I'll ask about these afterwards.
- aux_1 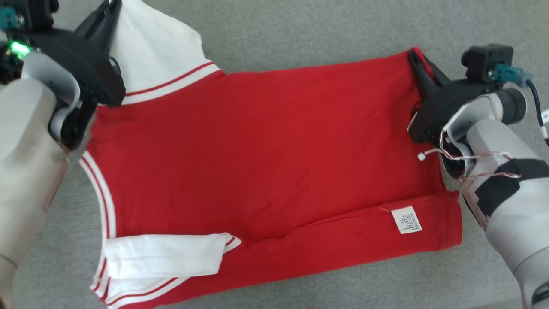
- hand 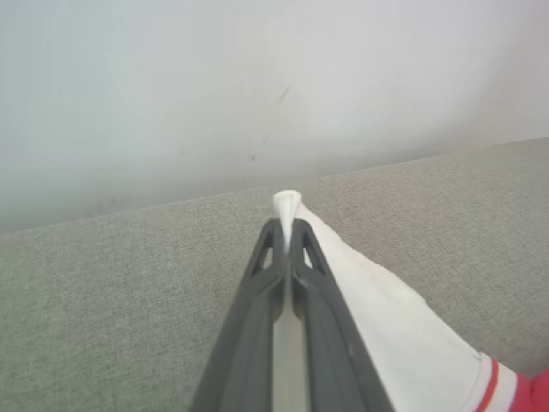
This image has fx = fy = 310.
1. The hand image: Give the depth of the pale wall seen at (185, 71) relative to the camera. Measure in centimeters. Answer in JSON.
{"result_cm": 30.7}
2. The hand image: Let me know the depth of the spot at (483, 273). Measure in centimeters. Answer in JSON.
{"result_cm": 23.9}
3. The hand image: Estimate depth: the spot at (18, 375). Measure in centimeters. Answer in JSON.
{"result_cm": 12.6}
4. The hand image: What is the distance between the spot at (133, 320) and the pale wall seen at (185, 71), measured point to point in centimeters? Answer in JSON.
{"result_cm": 24.5}
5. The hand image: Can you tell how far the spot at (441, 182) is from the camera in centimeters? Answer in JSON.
{"result_cm": 30.7}
